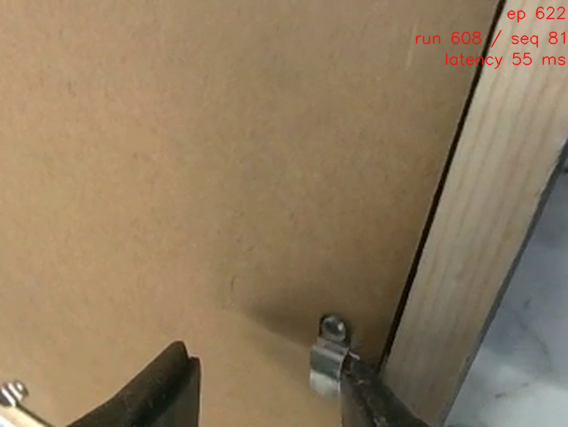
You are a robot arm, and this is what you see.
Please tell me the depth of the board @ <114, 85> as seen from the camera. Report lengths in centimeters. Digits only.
15.3

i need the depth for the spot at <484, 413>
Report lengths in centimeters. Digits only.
15.8

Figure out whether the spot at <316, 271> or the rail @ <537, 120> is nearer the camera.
rail @ <537, 120>

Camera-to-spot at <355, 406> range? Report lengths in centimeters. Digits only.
11.2

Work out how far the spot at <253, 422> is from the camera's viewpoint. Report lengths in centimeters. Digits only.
17.8

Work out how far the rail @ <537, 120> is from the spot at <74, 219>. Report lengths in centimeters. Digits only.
12.0

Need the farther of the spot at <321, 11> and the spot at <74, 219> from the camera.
spot at <74, 219>

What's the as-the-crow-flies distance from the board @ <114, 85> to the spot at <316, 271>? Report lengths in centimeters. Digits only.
5.9

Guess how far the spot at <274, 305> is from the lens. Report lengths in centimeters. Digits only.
15.5

